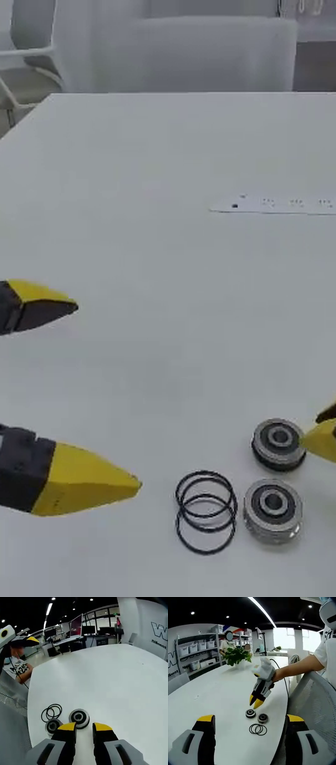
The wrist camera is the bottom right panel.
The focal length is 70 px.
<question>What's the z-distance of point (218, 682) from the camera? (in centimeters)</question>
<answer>Estimated at 65.3 centimeters.</answer>
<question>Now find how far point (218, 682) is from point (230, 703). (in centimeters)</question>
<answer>35.6 centimeters or so.</answer>
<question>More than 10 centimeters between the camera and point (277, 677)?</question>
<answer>Yes.</answer>
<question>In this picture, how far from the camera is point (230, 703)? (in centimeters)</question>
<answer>It's 37.8 centimeters away.</answer>
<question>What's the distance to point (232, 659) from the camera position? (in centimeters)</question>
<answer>Estimated at 87.5 centimeters.</answer>
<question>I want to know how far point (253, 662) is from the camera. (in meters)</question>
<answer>Approximately 1.263 meters.</answer>
